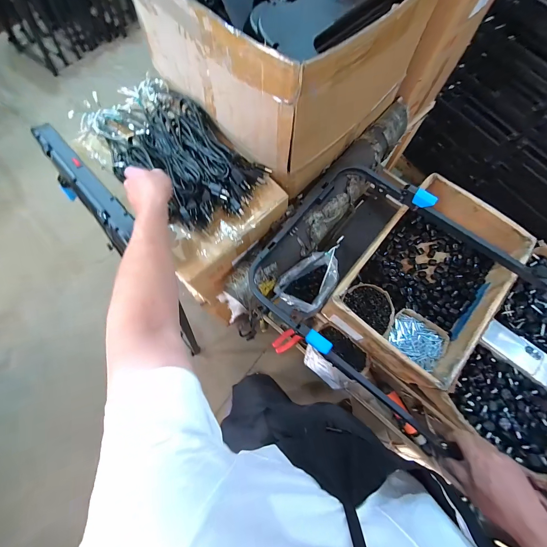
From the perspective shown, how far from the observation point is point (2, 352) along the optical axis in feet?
4.796

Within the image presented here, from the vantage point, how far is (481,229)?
827 millimetres

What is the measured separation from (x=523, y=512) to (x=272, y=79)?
0.803 metres

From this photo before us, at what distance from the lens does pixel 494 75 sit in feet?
4.179

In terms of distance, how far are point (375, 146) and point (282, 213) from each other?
15.61 inches

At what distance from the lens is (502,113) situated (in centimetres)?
126.2

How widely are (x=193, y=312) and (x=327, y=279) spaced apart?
0.986 m

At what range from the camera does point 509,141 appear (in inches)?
49.68

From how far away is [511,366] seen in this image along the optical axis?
0.749m

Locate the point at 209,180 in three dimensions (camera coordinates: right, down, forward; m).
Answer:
(-0.159, -0.229, 0.666)

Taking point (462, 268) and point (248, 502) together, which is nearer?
point (248, 502)

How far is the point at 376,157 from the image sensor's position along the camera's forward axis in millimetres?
844

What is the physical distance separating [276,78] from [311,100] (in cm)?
8.2

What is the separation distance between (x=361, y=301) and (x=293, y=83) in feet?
1.919

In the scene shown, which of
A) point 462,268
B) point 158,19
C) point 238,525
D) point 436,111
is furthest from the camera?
point 436,111

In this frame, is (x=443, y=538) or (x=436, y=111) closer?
(x=443, y=538)

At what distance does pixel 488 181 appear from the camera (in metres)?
1.424

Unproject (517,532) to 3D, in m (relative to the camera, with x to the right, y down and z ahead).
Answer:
(0.345, 0.366, 0.380)

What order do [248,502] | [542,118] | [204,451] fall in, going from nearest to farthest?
1. [248,502]
2. [204,451]
3. [542,118]

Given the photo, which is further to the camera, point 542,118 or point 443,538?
point 542,118

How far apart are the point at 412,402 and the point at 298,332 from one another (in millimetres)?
489

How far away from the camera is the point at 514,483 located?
414 mm

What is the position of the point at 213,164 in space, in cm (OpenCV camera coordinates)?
(-15.5, -28.0, 69.5)
